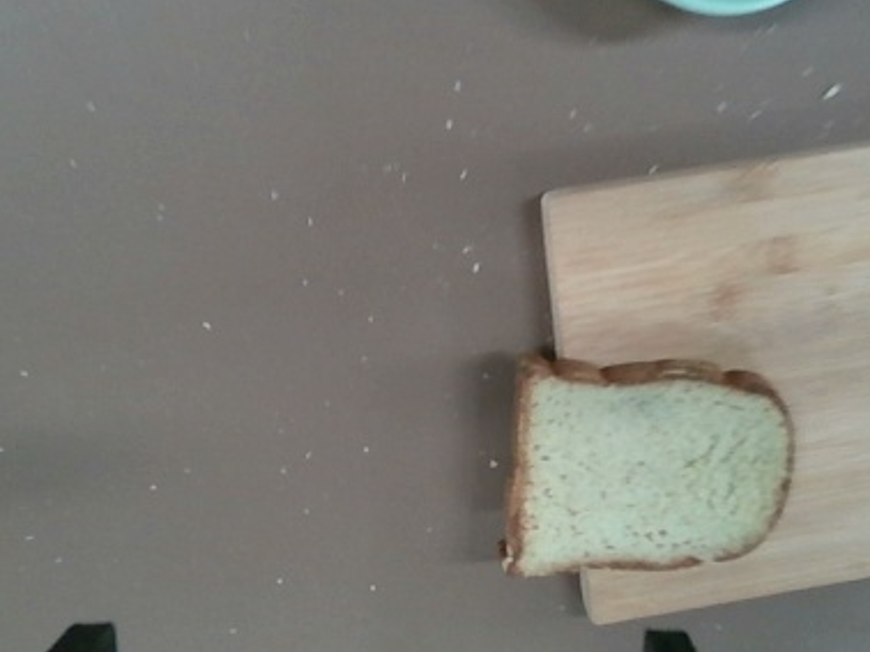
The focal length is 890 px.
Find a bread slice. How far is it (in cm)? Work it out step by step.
Location: (650, 461)
Endpoints: (514, 464), (788, 473)
Apparent size = sqrt((788 - 514)^2 + (473 - 464)^2) = 274 px
Real size ≈ 14.0 cm
Distance from the camera = focal length * real size / apparent size = 890 * 14.0 / 274 = 45.5 cm
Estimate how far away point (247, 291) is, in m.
0.426
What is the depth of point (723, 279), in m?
0.431
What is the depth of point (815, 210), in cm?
42.3
